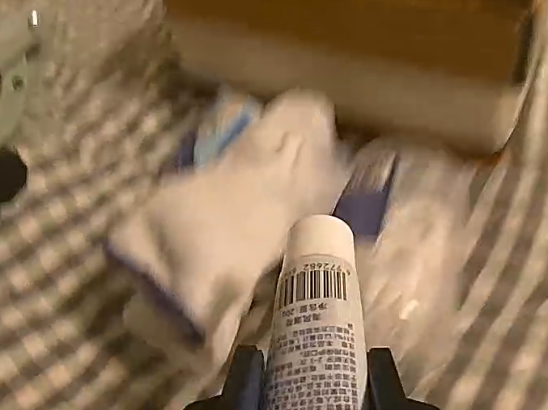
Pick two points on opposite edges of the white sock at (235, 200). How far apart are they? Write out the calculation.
Physical span ≈ 13.8 cm
Edges: (142, 335), (311, 93)
Apparent span = √((311 − 142)² + (335 − 93)²) = 295 px
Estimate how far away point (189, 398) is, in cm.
20.6
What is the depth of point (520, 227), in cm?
23.9
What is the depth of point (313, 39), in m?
0.25
